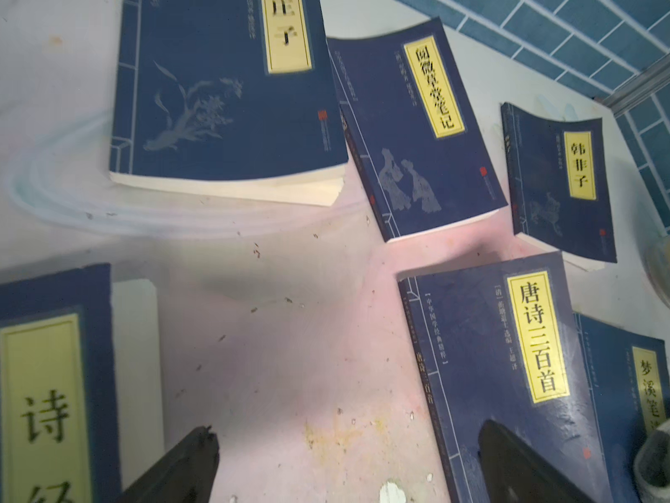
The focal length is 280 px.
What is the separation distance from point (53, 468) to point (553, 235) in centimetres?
39.6

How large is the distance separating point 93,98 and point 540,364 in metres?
0.332

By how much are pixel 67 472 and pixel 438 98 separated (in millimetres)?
321

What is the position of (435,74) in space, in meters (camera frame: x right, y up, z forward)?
(0.094, 0.153, 0.268)

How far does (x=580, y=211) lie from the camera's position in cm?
31.8

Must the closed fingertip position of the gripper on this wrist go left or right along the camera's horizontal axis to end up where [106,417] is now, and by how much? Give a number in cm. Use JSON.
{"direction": "left", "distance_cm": 8.0}

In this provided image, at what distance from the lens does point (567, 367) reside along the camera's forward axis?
0.197 metres

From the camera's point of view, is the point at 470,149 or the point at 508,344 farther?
the point at 470,149

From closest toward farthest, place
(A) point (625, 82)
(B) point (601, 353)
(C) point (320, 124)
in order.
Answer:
(C) point (320, 124) < (B) point (601, 353) < (A) point (625, 82)

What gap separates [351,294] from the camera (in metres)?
0.192

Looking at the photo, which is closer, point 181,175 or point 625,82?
point 181,175

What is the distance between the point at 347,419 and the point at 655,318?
45.7cm

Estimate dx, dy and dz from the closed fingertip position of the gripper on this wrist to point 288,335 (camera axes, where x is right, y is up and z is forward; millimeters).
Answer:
(-32, 9, 75)

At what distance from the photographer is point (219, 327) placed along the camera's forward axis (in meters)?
0.155

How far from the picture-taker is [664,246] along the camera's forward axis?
1.237 ft

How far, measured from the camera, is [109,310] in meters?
0.101

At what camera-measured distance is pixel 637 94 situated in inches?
21.10

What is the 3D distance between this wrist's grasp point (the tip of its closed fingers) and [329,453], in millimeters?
79

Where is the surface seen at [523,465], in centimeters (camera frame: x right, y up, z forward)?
(4.7, -5.0, 6.5)

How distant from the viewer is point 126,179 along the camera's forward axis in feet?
0.515

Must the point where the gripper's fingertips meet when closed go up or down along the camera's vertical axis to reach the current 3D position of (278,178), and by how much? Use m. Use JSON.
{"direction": "up", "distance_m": 0.096}

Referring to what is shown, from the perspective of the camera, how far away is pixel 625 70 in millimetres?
509

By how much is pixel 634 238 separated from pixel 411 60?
1.380 ft

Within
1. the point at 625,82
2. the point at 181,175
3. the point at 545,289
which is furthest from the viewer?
the point at 625,82

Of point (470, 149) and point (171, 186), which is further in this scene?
point (470, 149)

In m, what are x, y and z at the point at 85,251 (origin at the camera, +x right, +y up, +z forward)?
(-0.123, 0.000, 0.146)

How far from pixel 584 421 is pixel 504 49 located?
0.491 metres
